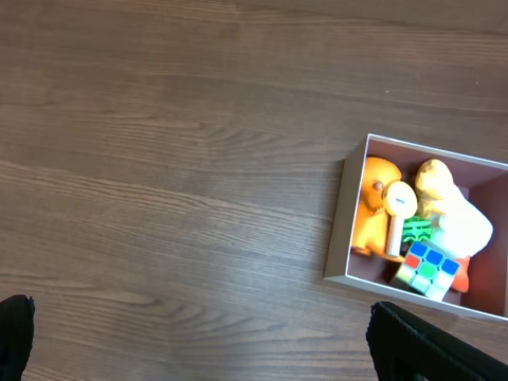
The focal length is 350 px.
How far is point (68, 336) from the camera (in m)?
0.484
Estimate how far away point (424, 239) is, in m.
0.446
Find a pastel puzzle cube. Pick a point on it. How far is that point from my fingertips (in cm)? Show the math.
Where the fingertips would meet: at (200, 313), depth ≈ 9.5 cm
Pastel puzzle cube: at (427, 271), depth ≈ 42.7 cm
Ahead = object depth - fingertip depth = 42.7 - 9.5 = 33.2 cm
Right of the fingertips ≈ 28.1 cm
Down from the fingertips ≈ 6.7 cm
Straight-line distance = √(ahead² + right² + down²) = √(33.2² + 28.1² + 6.7²) = 44.0 cm
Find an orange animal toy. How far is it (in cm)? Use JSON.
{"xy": [382, 174], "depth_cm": 46.6}
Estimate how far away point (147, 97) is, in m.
0.584
